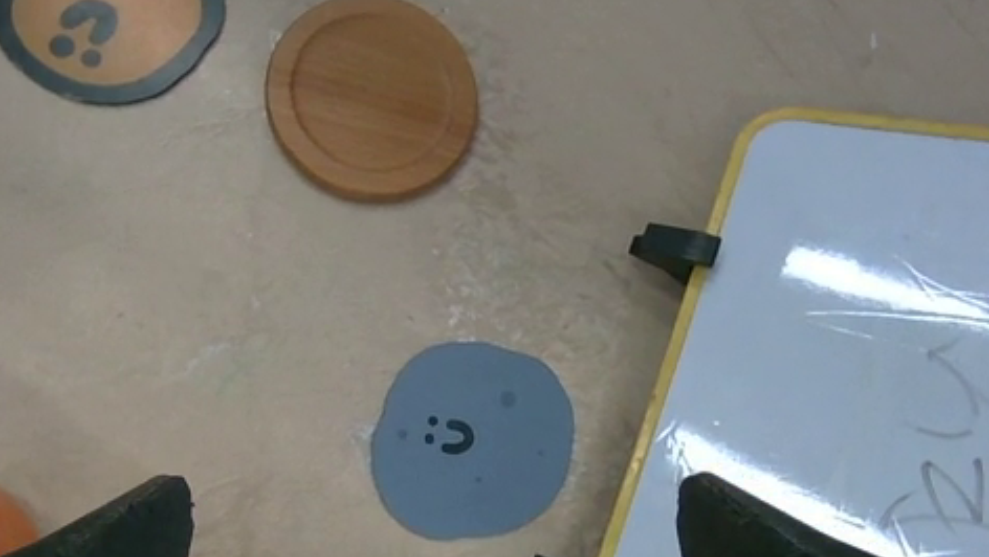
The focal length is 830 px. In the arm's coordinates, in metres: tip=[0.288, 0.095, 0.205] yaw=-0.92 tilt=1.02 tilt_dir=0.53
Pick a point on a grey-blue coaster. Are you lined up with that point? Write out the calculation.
Grey-blue coaster: pixel (474, 434)
Where the gripper would land if lowered vertically: (351, 493)
Offset right in the image ≈ 0.052 m
Offset up in the image ≈ 0.024 m
Image right, in the arm's axes = (cos(yaw), sin(yaw)) = (cos(-0.92), sin(-0.92)) = (0.606, -0.796)
Image up, in the arm's axes = (-sin(yaw), cos(yaw)) = (0.796, 0.606)
Move = offset right × image right + offset up × image up = 0.052 × (0.606, -0.796) + 0.024 × (0.796, 0.606) = (0.051, -0.027) m
Goal = tip + move = (0.288, 0.095) + (0.051, -0.027) = (0.339, 0.068) m
Length of the move = √(0.051² + (-0.027)²) = 0.058 m
Lined up (within 0.02 m)? 0.058 ≥ 0.02, so no
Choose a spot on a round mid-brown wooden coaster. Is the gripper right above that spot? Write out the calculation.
Round mid-brown wooden coaster: pixel (371, 86)
Where the gripper would land if lowered vertically: (351, 493)
Offset right in the image ≈ 0.007 m
Offset up in the image ≈ 0.172 m
Image right, in the arm's axes = (cos(yaw), sin(yaw)) = (cos(-0.92), sin(-0.92)) = (0.606, -0.796)
Image up, in the arm's axes = (-sin(yaw), cos(yaw)) = (0.796, 0.606)
Move = offset right × image right + offset up × image up = 0.007 × (0.606, -0.796) + 0.172 × (0.796, 0.606) = (0.141, 0.099) m
Goal = tip + move = (0.288, 0.095) + (0.141, 0.099) = (0.429, 0.194) m
Length of the move = √(0.141² + 0.099²) = 0.172 m
Lined up (within 0.02 m)? 0.172 ≥ 0.02, so no
